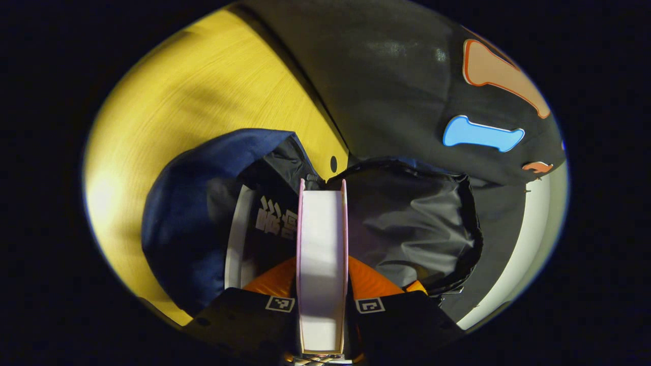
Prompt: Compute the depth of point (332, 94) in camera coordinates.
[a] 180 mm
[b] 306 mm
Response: b

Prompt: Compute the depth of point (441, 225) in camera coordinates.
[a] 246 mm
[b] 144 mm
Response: b

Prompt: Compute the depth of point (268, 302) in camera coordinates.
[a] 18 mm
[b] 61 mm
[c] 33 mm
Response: b

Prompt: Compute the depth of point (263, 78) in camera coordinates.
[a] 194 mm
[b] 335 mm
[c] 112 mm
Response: a

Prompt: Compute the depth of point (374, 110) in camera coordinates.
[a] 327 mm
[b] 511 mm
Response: a

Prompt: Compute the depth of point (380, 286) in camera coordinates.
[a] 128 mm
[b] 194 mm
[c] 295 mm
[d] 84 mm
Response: d

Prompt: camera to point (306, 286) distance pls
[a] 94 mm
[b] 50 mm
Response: a

